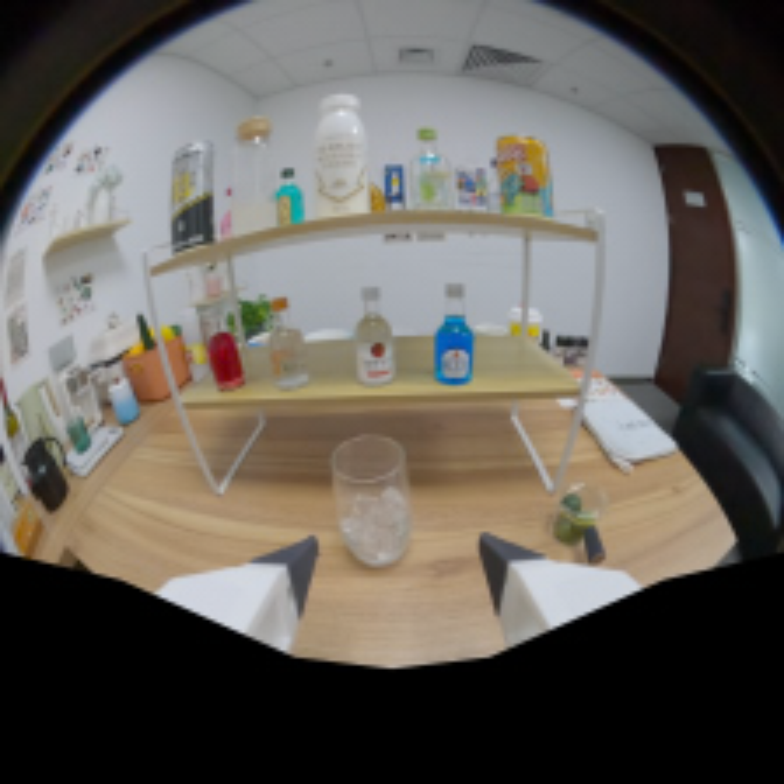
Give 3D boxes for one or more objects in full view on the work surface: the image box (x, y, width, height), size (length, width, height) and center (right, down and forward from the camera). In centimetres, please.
- clear glass cup: [332, 434, 78, 133], [6.8, 6.3, 13.3], [-1.7, 11.6, 27.8] cm

